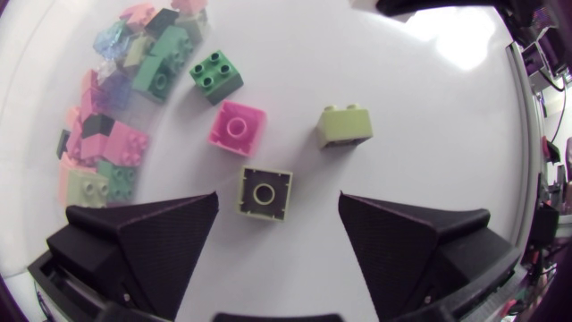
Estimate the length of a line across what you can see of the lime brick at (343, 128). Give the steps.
Physical span: about 2.1 cm
Edge pixels: (342, 109), (345, 143)
Apparent span = sqrt((345 - 342)^2 + (143 - 109)^2) = 34 px
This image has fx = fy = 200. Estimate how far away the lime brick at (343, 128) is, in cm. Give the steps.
Depth = focal length * physical span / apparent span = 200 * 2.1 / 34 = 12.4 cm
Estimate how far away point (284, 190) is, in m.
0.125
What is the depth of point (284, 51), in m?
0.164
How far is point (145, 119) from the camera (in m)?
0.140
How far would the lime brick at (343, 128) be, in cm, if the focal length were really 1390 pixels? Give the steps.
Depth = focal length * physical span / apparent span = 1390 * 2.1 / 34 = 85.9 cm
